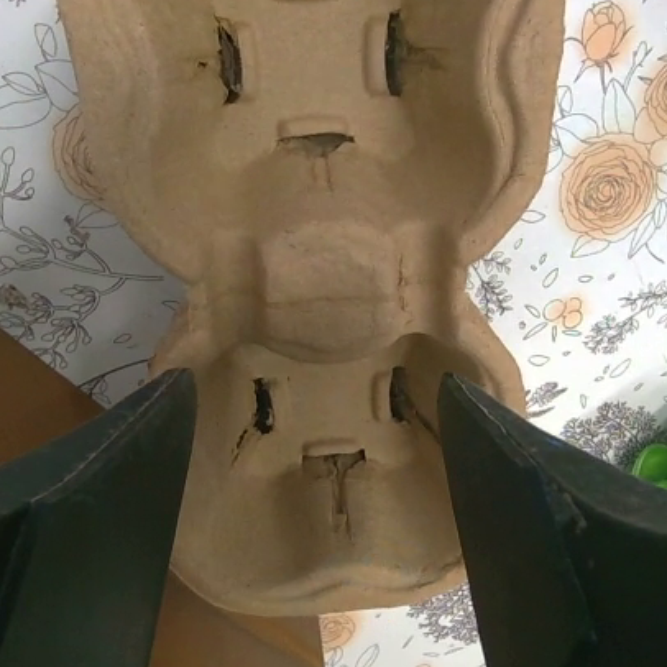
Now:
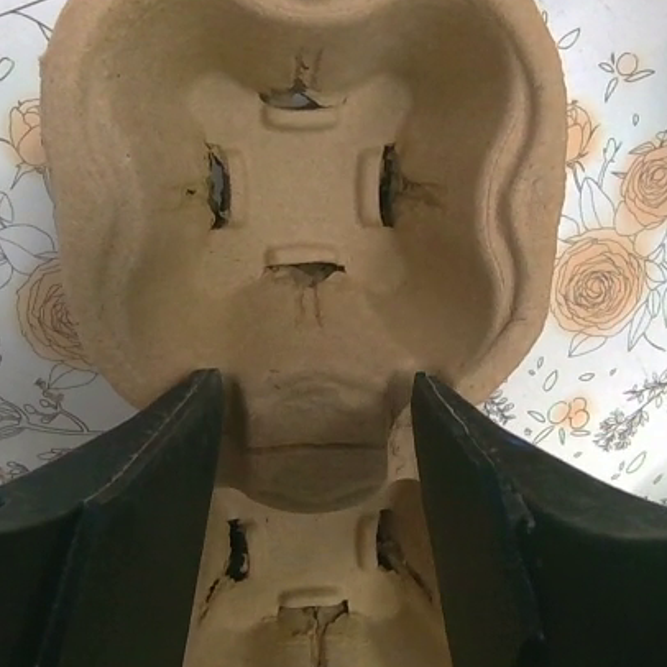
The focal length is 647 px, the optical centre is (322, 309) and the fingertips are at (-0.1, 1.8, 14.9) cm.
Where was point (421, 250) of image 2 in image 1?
[426, 115]
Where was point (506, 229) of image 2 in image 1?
[506, 86]
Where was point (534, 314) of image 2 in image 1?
[533, 170]
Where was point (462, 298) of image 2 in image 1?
[465, 157]
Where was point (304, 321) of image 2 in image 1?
[316, 187]
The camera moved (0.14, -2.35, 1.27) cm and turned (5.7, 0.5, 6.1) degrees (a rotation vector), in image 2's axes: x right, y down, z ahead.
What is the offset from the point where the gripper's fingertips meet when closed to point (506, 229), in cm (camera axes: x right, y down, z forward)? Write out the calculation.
Same point in image 1: (506, 86)
Lens distortion: small
Without the rotation = (506, 86) rotated by (-5.7, -0.5, -6.1) degrees = (474, 139)
Parallax in y = 139 - 229 = -90 px
Pixels from centre = 139 - 309 = -170 px
Depth = (focal length × move down - pixels from centre × move ahead) / parallax = (647 × (-2.35) - (-170) × 1.27) / (-90) = (-1520.45 - (-215.9)) / (-90) = -1304.55 / (-90) = 14.5 cm
Right of the camera = (x - centre x) × depth / focal length = (506 - 322) × 14.5 / 647 = 4.1 cm
Down from the camera = (y - centre y) × depth / focal length = (229 - 309) × 14.5 / 647 = -1.8 cm
Offset = (right, down, depth) - fingertips = (4.1, -1.8, 14.5) - (-0.1, 1.8, 14.9) = (4.2, -3.6, -0.4) cm
Between the fingers? no
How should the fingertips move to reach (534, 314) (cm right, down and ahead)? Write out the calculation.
Same point in image 1: (533, 170)
Lens distortion: small
Without the rotation = (533, 170) rotated by (-5.7, -0.5, -6.1) degrees = (511, 216)
Parallax in y = 216 - 314 = -98 px
Pixels from centre = 216 - 309 = -93 px
Depth = (focal length × move down - pixels from centre × move ahead) / parallax = (647 × (-2.35) - (-93) × 1.27) / (-98) = (-1520.45 - (-118.11)) / (-98) = -1402.34 / (-98) = 14.3 cm
Right of the camera = (x - centre x) × depth / focal length = (534 - 322) × 14.3 / 647 = 4.7 cm
Down from the camera = (y - centre y) × depth / focal length = (314 - 309) × 14.3 / 647 = 0.1 cm
Offset = (right, down, depth) - fingertips = (4.7, 0.1, 14.3) - (-0.1, 1.8, 14.9) = (4.8, -1.7, -0.6) cm
Between the fingers? maybe
